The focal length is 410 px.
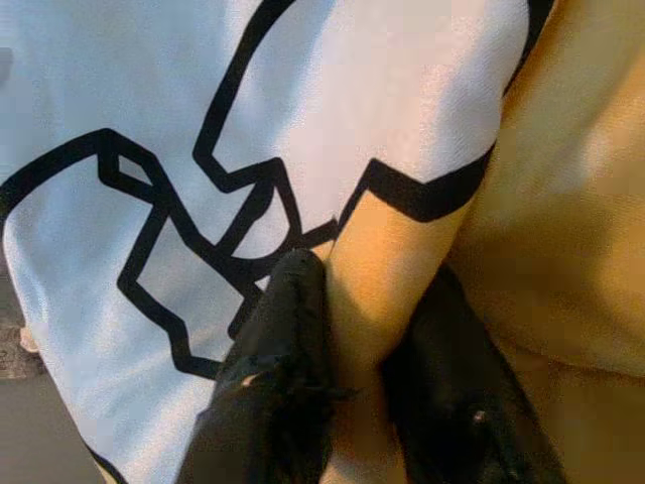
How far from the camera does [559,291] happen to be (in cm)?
7.9

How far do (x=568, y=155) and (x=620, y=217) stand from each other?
14mm

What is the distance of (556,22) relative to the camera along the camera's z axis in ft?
0.221

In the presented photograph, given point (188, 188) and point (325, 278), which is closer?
point (325, 278)

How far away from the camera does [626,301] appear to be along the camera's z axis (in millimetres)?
74

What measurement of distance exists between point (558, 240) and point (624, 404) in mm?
34

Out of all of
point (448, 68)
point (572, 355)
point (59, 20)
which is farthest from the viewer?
point (59, 20)

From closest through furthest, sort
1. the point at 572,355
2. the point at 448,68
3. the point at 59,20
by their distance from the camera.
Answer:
the point at 448,68
the point at 572,355
the point at 59,20

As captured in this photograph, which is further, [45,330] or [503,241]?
[45,330]

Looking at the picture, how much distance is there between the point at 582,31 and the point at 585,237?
0.034 m

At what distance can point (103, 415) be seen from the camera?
0.141 metres

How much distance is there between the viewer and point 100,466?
14.7 centimetres

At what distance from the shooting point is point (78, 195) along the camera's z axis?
0.132m

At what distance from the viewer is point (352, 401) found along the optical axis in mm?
69

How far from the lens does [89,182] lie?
13.2 centimetres

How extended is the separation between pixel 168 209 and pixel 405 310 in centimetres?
10.0

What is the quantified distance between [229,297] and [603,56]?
11.3 cm

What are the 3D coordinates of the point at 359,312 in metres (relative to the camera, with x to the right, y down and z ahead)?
(0.006, 0.011, 0.066)

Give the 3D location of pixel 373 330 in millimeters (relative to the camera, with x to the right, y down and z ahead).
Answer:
(8, 14, 66)

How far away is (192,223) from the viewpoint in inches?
5.42

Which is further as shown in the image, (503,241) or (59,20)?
(59,20)

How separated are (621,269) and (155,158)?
5.09 inches

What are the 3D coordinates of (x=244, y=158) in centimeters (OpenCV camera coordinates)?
(-2.5, -2.7, 13.5)
